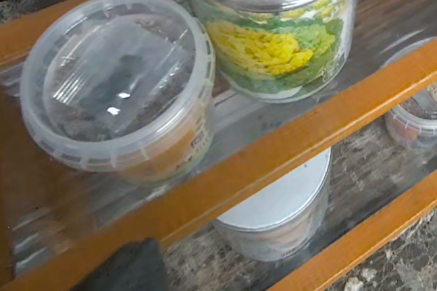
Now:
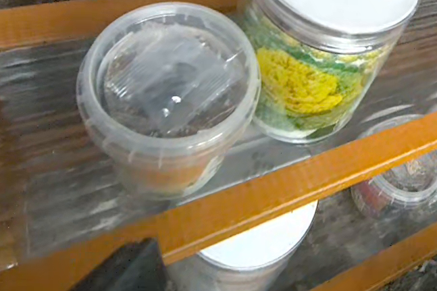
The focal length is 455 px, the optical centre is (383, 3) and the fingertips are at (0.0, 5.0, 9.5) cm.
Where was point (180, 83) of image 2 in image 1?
[127, 77]
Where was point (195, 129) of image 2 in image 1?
[146, 122]
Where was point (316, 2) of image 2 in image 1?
out of view
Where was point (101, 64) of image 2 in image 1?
[47, 75]
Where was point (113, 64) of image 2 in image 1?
[61, 72]
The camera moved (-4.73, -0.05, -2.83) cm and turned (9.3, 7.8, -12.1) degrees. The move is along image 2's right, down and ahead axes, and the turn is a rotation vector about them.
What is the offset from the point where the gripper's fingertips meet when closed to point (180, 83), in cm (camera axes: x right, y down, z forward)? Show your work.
Match in image 1: (127, 77)
Lens distortion: small
Corrected for the turn = (127, 77) rotated by (-9.3, -7.8, 12.1) degrees = (8, 95)
Disparity in x = 8 − 180 = -172 px
Pixels from centre = 8 − 383 = -375 px
Depth = (focal length × move right − pixels from centre × move ahead) ÷ disparity = (455 × (-4.73) − (-375) × (-2.83)) ÷ (-172) = (-2152.15 − 1061.25) ÷ (-172) = -3213.4 ÷ (-172) = 18.7 cm
Right of the camera ≈ -8.3 cm
Down from the camera ≈ 3.1 cm
From the fingertips = (right, down, depth) − fingertips = (-8.3, 3.1, 18.7) − (0.0, 5.0, 9.5) = (-8.3, -1.9, 9.2) cm
Between the fingers? no
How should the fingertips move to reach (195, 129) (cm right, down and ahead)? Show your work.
Match in image 1: (146, 122)
Lens distortion: small
Corrected for the turn = (146, 122) rotated by (-9.3, -7.8, 12.1) degrees = (14, 151)
Disparity in x = 14 − 195 = -181 px
Pixels from centre = 14 − 383 = -369 px
Depth = (focal length × move right − pixels from centre × move ahead) ÷ disparity = (455 × (-4.73) − (-369) × (-2.83)) ÷ (-181) = (-2152.15 − 1044.27) ÷ (-181) = -3196.42 ÷ (-181) = 17.7 cm
Right of the camera ≈ -7.3 cm
Down from the camera ≈ 4.6 cm
From the fingertips = (right, down, depth) − fingertips = (-7.3, 4.6, 17.7) − (0.0, 5.0, 9.5) = (-7.3, -0.4, 8.2) cm
Between the fingers? no
